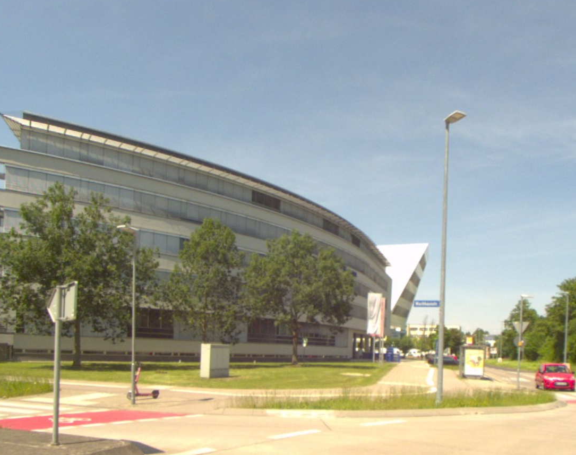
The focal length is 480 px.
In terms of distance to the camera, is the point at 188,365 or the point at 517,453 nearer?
the point at 517,453

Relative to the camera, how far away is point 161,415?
12105mm

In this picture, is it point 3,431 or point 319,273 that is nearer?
point 3,431

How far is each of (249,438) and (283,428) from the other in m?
1.58

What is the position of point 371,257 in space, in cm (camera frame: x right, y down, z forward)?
(1257, 469, 7391)

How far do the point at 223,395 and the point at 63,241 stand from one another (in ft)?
58.2

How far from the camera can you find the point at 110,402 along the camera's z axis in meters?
14.6

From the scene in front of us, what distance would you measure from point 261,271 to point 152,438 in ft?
105

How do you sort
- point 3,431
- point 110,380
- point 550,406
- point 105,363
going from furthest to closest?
point 105,363 > point 110,380 > point 550,406 > point 3,431

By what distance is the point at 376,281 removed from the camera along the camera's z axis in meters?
78.4

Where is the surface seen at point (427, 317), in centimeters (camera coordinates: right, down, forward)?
(415, 264, 1417)

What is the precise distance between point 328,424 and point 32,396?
10.5 meters

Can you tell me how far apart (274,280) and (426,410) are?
2477 cm

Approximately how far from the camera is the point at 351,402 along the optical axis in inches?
569

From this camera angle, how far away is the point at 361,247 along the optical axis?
236 ft

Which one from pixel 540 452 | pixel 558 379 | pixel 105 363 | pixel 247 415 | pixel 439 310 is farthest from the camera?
pixel 105 363

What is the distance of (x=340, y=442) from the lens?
9066mm

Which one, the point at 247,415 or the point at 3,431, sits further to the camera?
the point at 247,415

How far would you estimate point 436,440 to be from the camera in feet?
31.3

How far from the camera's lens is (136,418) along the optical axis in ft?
38.5

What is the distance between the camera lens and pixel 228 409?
1231cm

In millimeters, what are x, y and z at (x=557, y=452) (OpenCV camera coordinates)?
(5027, 4082, 8195)

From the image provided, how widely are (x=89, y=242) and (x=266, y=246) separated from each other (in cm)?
2304
